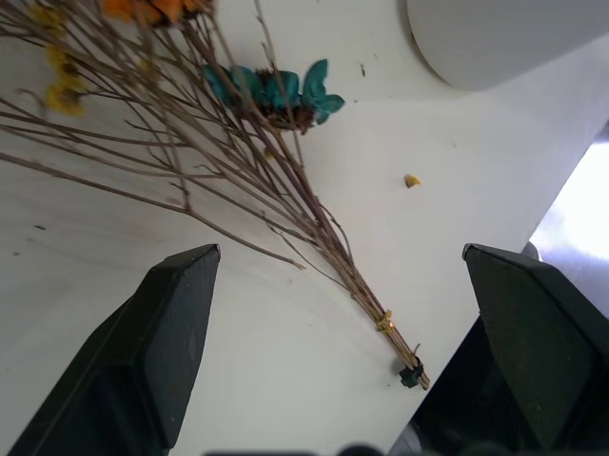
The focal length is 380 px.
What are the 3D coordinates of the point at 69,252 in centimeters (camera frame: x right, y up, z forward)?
(-8.6, -0.8, 13.5)

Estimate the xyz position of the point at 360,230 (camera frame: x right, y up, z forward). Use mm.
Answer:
(28, 0, 187)

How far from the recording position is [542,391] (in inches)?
2.82

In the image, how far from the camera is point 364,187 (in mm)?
187

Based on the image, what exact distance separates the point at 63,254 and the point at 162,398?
3.70 inches

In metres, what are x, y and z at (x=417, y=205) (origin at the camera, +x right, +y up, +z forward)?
(0.061, 0.014, 0.202)

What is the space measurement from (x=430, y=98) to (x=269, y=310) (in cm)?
14.2

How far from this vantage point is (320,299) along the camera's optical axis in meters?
0.180

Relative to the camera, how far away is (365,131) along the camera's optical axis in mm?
186

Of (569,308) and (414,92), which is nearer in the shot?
(569,308)

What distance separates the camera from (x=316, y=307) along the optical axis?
0.179 m

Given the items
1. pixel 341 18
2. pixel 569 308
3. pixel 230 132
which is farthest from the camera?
pixel 341 18

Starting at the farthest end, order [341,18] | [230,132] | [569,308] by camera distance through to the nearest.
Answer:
1. [341,18]
2. [230,132]
3. [569,308]

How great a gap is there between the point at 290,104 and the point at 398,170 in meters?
0.087

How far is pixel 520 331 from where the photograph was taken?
7.9 centimetres

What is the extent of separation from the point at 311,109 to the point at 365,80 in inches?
2.82

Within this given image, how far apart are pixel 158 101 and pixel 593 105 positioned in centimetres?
29.9

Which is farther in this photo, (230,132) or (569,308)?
(230,132)

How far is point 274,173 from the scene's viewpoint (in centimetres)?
15.2

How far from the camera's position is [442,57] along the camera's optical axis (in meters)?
0.179

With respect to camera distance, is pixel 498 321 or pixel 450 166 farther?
pixel 450 166

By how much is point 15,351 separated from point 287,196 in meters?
0.116

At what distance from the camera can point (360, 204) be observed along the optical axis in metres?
0.187
